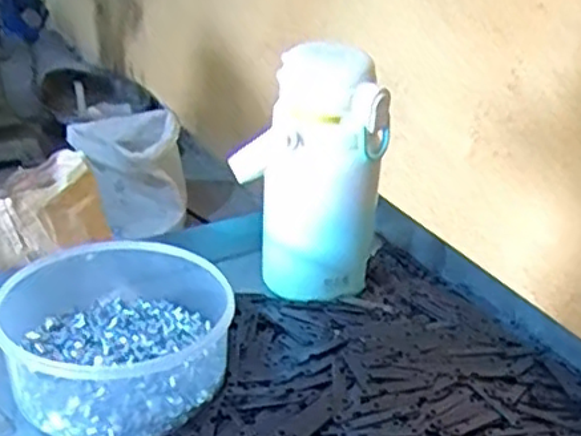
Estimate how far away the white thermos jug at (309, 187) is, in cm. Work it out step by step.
Edge pixels: (325, 42), (284, 298)
Physical span: about 20.3 cm
Span in the image = sqrt((325 - 284)^2 + (298 - 42)^2) = 259 px
Focal length: about 790 px
Depth = focal length * physical span / span in the image = 790 * 20.3 / 259 = 61.9 cm
